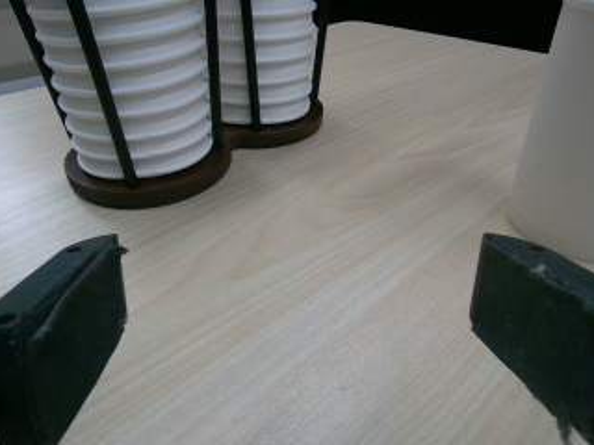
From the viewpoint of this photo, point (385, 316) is 17 cm away.
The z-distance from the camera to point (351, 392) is 14 cm.
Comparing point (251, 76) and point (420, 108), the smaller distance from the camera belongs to point (251, 76).
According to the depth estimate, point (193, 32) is 20 cm from the camera.
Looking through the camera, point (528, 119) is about 34 cm away.
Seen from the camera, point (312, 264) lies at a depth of 19 cm.
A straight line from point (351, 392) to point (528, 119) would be 30 cm long.
